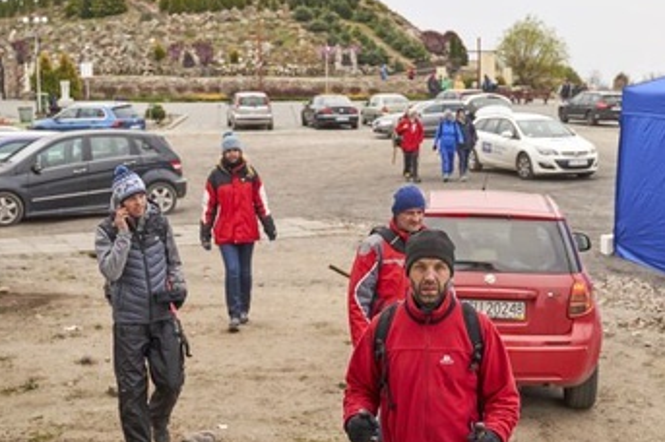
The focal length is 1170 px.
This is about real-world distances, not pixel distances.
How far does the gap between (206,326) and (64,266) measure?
15.5ft

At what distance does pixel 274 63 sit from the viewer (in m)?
72.0

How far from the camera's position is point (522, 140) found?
26308 millimetres

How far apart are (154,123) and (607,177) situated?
2644 cm

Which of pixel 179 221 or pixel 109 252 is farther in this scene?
pixel 179 221

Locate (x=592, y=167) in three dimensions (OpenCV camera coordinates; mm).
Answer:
(5860, -1211, 26127)

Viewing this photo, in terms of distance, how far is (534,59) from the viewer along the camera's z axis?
247ft

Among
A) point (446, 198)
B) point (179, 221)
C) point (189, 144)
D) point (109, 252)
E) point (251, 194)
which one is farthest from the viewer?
point (189, 144)

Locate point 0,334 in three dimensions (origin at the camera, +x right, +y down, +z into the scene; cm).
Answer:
(-317, 110, 1155)

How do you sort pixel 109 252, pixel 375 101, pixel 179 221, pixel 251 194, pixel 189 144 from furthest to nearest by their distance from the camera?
1. pixel 375 101
2. pixel 189 144
3. pixel 179 221
4. pixel 251 194
5. pixel 109 252

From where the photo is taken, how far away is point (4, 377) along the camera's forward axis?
9.77m

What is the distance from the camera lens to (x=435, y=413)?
4.38 meters

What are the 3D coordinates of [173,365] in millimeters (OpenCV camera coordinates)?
(-972, 890, 7278)

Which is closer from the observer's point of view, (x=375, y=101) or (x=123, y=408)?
(x=123, y=408)

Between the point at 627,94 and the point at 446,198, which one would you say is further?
the point at 627,94

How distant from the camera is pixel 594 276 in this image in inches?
599

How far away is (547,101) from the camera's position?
62223mm

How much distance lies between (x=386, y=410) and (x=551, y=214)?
478 cm

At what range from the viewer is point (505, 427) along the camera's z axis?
14.5 ft

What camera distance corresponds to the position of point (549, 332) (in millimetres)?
8382

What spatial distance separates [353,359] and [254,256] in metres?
12.3

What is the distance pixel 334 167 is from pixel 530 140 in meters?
5.75

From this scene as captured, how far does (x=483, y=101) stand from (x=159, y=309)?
37974 mm
